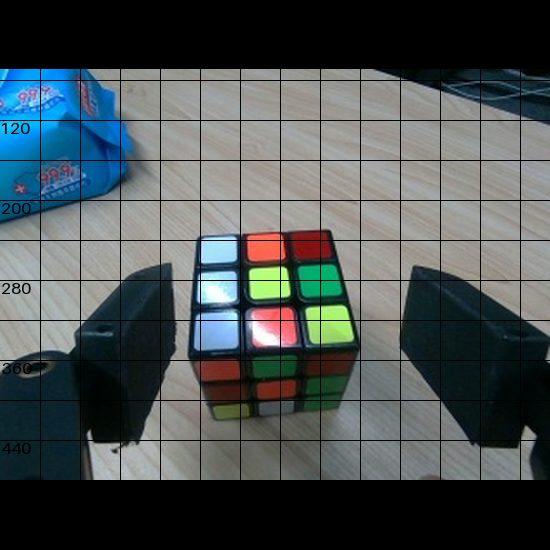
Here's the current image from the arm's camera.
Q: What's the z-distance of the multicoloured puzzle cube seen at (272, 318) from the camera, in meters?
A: The multicoloured puzzle cube seen at (272, 318) appears at a camera distance of 0.126 meters.
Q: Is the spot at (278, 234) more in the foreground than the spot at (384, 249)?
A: yes
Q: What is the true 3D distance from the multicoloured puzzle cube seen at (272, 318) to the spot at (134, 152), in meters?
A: Straight-line distance, the multicoloured puzzle cube seen at (272, 318) to the spot at (134, 152): 0.232 meters.
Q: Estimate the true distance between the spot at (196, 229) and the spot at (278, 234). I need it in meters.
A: A straight line from the spot at (196, 229) to the spot at (278, 234) would be 0.100 meters long.
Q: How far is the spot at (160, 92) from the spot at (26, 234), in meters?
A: The direct distance between the spot at (160, 92) and the spot at (26, 234) works out to 0.211 meters.
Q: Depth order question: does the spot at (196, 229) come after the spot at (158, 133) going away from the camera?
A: no
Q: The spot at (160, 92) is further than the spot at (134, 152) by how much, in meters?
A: Seen from the camera, the spot at (160, 92) lies further off than the spot at (134, 152) by about 0.072 meters.
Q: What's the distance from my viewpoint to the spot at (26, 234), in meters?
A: From the viewpoint of this photo, the spot at (26, 234) is 0.232 meters away.
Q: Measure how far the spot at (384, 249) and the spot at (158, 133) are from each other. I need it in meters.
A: From the spot at (384, 249) to the spot at (158, 133) it is 0.215 meters.
